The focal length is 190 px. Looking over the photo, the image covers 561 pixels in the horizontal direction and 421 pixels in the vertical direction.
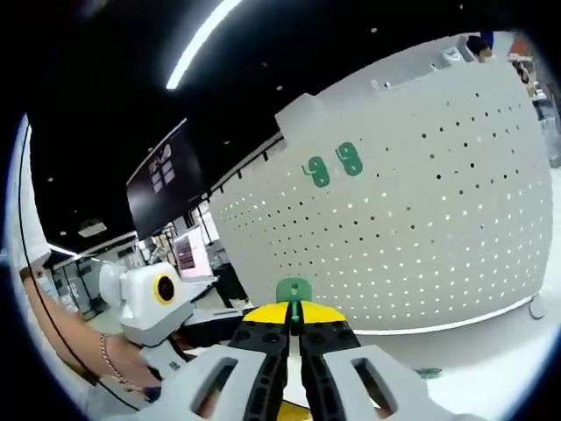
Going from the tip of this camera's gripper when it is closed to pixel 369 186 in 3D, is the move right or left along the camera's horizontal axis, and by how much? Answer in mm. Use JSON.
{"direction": "right", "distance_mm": 91}

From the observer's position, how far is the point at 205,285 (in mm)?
659

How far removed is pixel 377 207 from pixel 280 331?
0.674ft

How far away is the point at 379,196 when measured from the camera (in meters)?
0.221

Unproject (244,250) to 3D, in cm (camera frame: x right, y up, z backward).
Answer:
(-11.0, -8.5, -42.9)

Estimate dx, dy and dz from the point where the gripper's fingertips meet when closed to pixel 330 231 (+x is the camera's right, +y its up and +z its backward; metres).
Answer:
(0.050, 0.031, -0.151)

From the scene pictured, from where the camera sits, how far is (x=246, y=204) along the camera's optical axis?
1.233 feet

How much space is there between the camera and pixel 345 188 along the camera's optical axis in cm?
24.6

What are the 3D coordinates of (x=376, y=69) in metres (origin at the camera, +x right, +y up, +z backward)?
(1.248, 2.124, -1.869)

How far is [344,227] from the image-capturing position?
0.264m

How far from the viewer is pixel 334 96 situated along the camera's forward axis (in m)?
2.401

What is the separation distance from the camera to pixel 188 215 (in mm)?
792

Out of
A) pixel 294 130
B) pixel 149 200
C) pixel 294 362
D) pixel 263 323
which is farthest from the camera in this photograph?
pixel 294 130

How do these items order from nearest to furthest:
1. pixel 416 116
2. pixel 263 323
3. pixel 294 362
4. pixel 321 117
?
pixel 263 323 → pixel 416 116 → pixel 294 362 → pixel 321 117

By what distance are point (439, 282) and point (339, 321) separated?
0.754ft

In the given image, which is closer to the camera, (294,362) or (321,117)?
(294,362)

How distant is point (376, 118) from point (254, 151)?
4.003 m

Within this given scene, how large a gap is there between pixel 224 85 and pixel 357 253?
9.114ft

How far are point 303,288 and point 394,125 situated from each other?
20.7 centimetres

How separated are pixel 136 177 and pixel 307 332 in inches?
41.96

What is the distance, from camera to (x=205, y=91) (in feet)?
6.502

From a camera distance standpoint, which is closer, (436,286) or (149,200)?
(436,286)

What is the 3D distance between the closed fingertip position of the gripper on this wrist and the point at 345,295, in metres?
0.207

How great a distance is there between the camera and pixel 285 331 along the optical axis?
0.072 meters

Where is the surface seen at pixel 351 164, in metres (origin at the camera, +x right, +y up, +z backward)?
(0.080, 0.067, -0.231)

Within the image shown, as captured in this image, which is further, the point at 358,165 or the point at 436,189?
the point at 358,165

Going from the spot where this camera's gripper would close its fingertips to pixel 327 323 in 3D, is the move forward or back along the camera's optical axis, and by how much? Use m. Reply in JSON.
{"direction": "back", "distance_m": 0.052}
